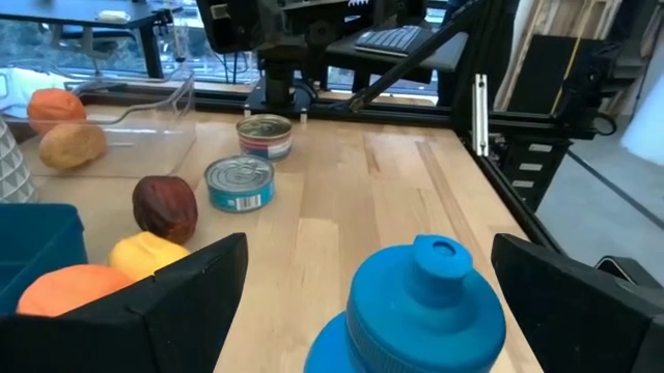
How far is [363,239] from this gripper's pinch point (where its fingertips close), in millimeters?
316

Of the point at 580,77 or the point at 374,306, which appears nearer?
the point at 374,306

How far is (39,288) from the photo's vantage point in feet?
0.752

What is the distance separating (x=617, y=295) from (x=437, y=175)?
53.7 cm

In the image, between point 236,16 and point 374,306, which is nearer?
point 374,306

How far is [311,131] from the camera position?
2.246 feet

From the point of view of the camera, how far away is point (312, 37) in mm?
296

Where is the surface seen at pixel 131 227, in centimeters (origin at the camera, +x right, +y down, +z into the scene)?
(-24.7, 4.5, 40.3)

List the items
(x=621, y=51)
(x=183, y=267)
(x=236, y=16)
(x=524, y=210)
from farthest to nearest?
(x=621, y=51) → (x=524, y=210) → (x=236, y=16) → (x=183, y=267)

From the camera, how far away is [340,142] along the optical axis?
2.135 feet

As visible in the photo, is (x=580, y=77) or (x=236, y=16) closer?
(x=236, y=16)

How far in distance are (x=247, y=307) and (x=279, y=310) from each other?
0.101 ft

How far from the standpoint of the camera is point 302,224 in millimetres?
433

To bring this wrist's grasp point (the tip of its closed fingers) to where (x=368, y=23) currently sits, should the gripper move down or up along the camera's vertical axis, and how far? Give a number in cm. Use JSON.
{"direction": "up", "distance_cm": 17.6}

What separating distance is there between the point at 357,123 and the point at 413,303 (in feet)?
2.229

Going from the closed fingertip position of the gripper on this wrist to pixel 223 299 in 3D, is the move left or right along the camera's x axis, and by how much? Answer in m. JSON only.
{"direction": "left", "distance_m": 0.040}

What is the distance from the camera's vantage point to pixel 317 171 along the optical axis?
55.0 cm

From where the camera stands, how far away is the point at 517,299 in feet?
0.304

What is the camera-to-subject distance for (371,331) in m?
0.086

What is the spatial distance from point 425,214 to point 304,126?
13.17 inches

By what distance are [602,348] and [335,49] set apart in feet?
3.805

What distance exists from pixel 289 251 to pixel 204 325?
31.3 cm

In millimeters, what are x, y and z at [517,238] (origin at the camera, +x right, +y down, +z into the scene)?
(55, 15, 100)

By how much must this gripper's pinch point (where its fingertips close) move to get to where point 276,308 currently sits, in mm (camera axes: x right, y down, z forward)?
(-67, 95, 214)

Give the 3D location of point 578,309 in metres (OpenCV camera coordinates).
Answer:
(0.052, 0.026, 0.071)

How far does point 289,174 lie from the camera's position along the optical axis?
534 millimetres

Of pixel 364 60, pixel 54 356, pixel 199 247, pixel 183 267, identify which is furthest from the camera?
pixel 364 60
